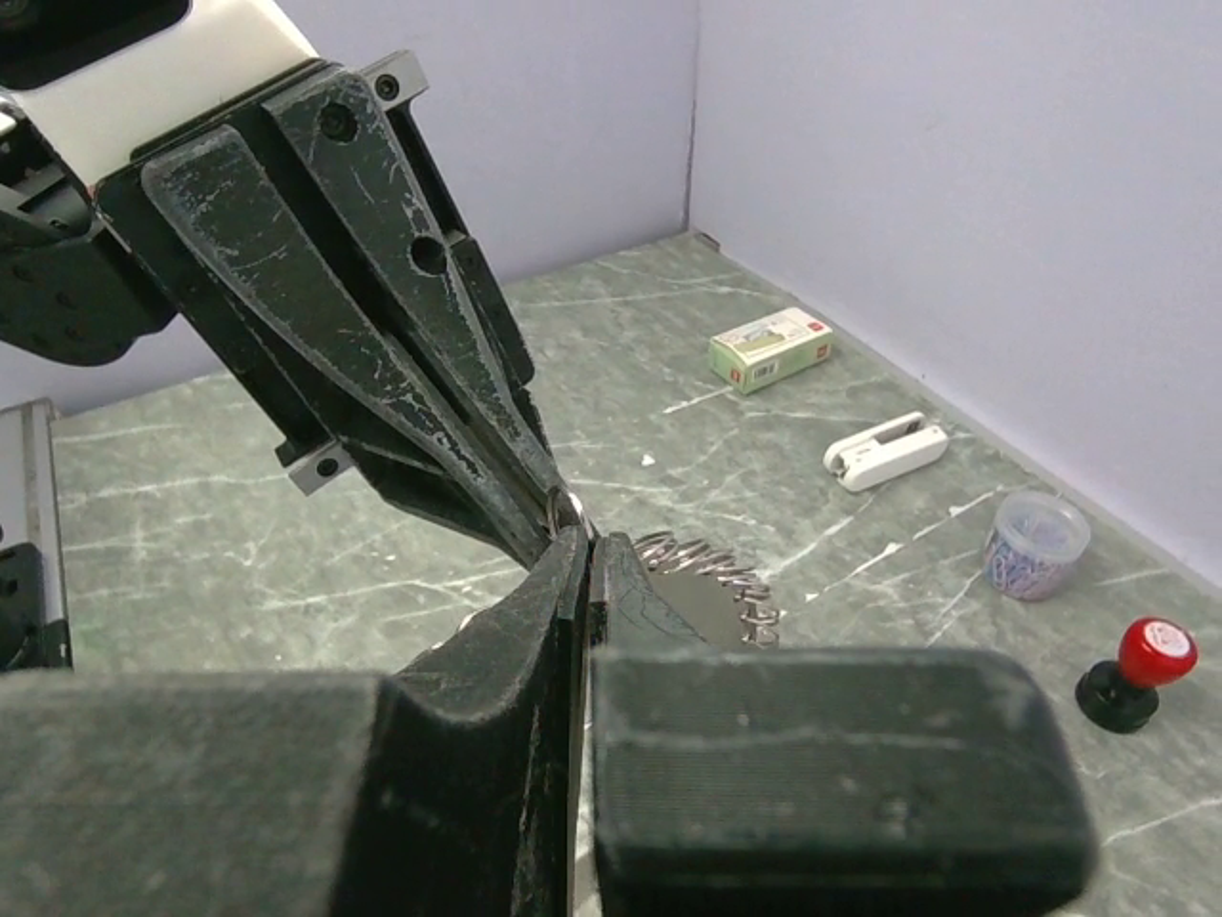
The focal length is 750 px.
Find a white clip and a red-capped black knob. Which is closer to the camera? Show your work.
White clip: at (902, 444), depth ≈ 61.7 cm
Red-capped black knob: at (1117, 696), depth ≈ 45.5 cm
Comparison: 45.5 < 61.7
Answer: red-capped black knob
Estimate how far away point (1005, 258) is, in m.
0.62
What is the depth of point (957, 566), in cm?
55.8
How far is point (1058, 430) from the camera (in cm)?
63.4
